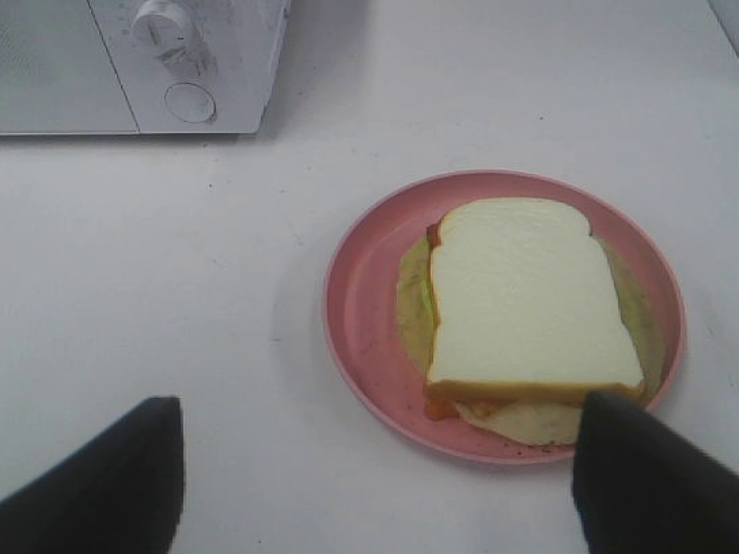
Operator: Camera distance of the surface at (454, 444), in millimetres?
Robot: 369
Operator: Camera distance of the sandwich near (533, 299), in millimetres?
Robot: 368
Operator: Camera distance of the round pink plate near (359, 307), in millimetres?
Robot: 427
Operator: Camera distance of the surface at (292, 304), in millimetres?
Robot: 439
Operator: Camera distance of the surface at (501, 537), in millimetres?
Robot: 343
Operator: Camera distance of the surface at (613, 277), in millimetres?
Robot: 379
